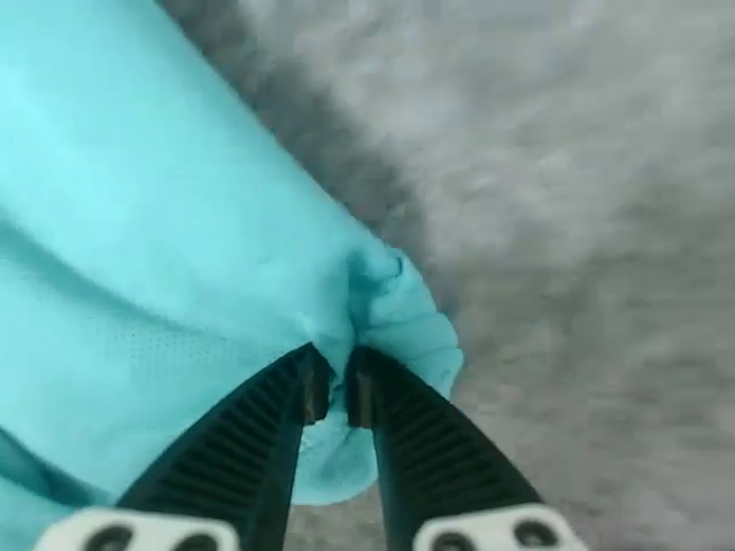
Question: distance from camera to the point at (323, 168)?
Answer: roughly 12.8 centimetres

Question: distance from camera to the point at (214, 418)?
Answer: roughly 10.0 centimetres

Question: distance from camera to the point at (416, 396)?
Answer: roughly 11.1 centimetres

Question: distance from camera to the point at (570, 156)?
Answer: roughly 11.0 centimetres

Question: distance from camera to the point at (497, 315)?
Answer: roughly 12.9 centimetres

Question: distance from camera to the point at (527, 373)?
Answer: roughly 13.5 centimetres

